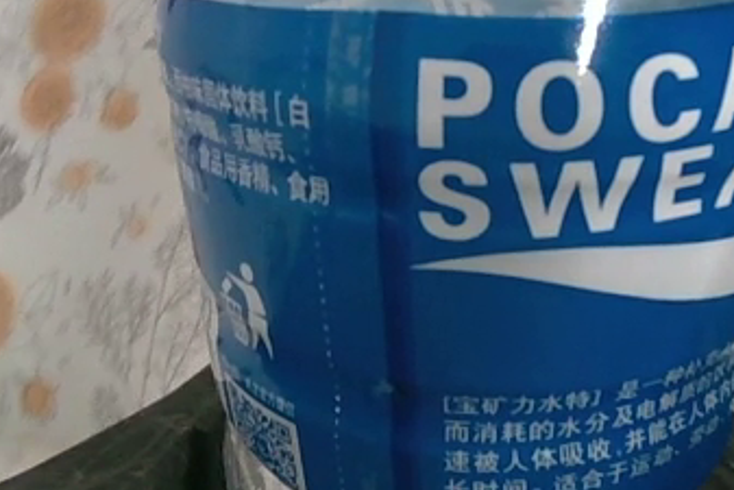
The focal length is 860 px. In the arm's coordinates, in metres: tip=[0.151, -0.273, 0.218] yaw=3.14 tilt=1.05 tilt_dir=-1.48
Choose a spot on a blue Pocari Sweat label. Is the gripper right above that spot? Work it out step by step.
Blue Pocari Sweat label: at (493, 240)
Spot straight below the gripper: (451, 350)
Error right in the picture ~ 0.019 m
Error up in the picture ~ 0.003 m
Picture right, in the arm's axes = (cos(yaw), sin(yaw)) = (cos(3.14), sin(3.14)) = (-1.000, 0.002)
Picture up, in the arm's axes = (-sin(yaw), cos(yaw)) = (-0.002, -1.000)
Move = error right * picture right + error up * picture up = 0.019 * (-1.000, 0.002) + 0.003 * (-0.002, -1.000) = (-0.019, -0.003) m
Goal = tip + move = (0.151, -0.273) + (-0.019, -0.003) = (0.132, -0.276) m
Distance to move = sqrt((-0.019)**2 + (-0.003)**2) = 0.019 m
Lined up (within 0.02 m)? 0.019 < 0.02, so yes
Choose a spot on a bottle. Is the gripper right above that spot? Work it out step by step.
Bottle: at (499, 40)
Spot straight below the gripper: (451, 350)
Error right in the picture ~ 0.021 m
Error up in the picture ~ 0.015 m
Picture right, in the arm's axes = (cos(yaw), sin(yaw)) = (cos(3.14), sin(3.14)) = (-1.000, 0.002)
Picture up, in the arm's axes = (-sin(yaw), cos(yaw)) = (-0.002, -1.000)
Move = error right * picture right + error up * picture up = 0.021 * (-1.000, 0.002) + 0.015 * (-0.002, -1.000) = (-0.021, -0.015) m
Goal = tip + move = (0.151, -0.273) + (-0.021, -0.015) = (0.130, -0.288) m
Distance to move = sqrt((-0.021)**2 + (-0.015)**2) = 0.026 m
Lined up (within 0.02 m)? 0.026 >= 0.02, so no
